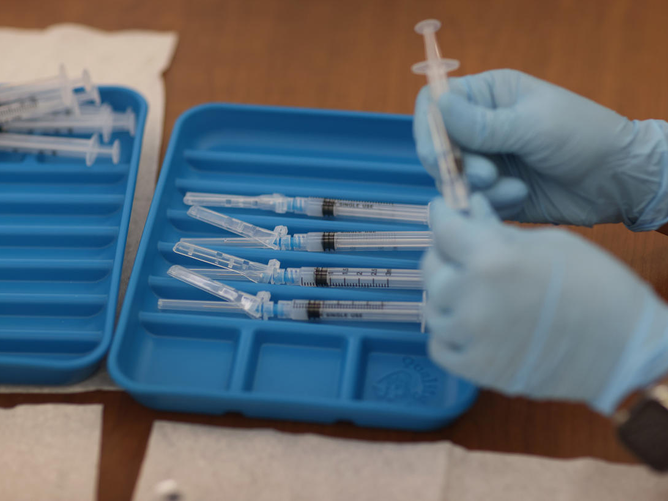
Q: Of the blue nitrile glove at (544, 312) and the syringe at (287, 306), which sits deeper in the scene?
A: syringe
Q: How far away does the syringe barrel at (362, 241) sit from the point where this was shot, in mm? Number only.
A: 495
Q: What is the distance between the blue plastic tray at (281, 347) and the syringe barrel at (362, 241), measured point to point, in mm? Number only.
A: 76
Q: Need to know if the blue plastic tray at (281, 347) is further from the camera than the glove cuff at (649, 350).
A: Yes.
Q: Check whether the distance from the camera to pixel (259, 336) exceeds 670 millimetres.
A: No.
